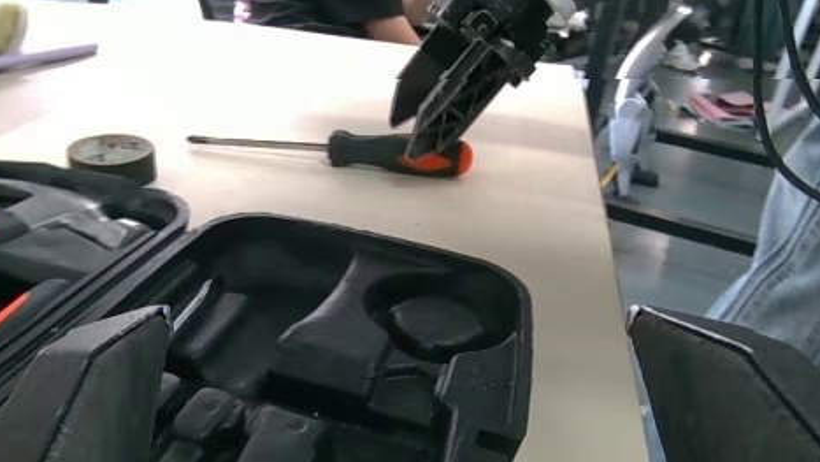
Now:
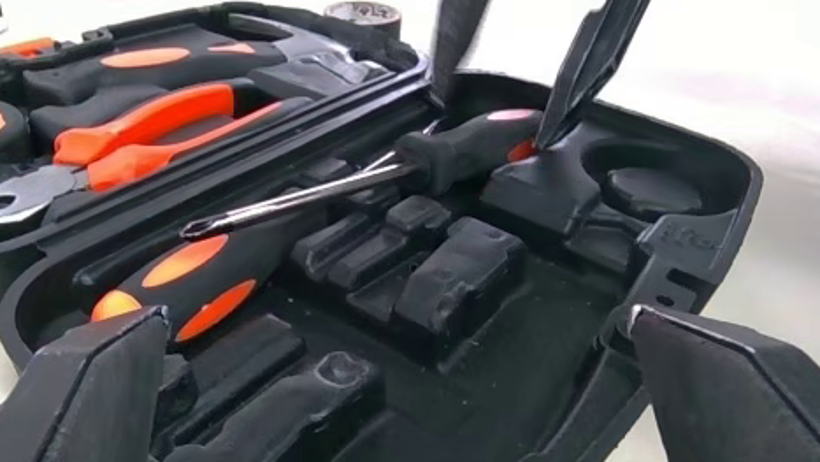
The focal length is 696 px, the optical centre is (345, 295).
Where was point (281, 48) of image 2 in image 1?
[20, 214]
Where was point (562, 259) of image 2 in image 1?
[367, 420]
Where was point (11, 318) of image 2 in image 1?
out of view
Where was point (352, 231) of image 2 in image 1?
hidden
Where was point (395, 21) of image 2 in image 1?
[149, 155]
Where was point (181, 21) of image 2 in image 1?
out of view
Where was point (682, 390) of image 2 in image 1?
on the gripper
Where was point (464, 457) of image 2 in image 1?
out of view
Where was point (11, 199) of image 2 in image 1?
out of view
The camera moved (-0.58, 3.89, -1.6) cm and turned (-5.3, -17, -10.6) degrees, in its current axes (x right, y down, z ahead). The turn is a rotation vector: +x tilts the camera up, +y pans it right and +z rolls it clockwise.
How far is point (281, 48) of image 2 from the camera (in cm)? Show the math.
Match in image 1: (20, 214)
Lens distortion: small
Without the rotation = (20, 214) rotated by (5.3, 17, 10.6) degrees = (267, 121)
Disparity in y = 121 − 48 = 73 px
Pixels from centre = 121 − 295 = -174 px
Depth = (focal length × move down − pixels from centre × move ahead) / disparity = (696 × 3.89 − (-174) × (-1.6)) / 73 = (2707.44 − 278.4) / 73 = 2429.04 / 73 = 33.3 cm
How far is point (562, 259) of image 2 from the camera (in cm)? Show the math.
Match in image 1: (367, 420)
Lens distortion: small
Without the rotation = (367, 420) rotated by (5.3, 17, 10.6) degrees = (560, 381)
Disparity in y = 381 − 259 = 122 px
Pixels from centre = 381 − 295 = 86 px
Depth = (focal length × move down − pixels from centre × move ahead) / disparity = (696 × 3.89 − 86 × (-1.6)) / 122 = (2707.44 − (-137.6)) / 122 = 2845.04 / 122 = 23.3 cm
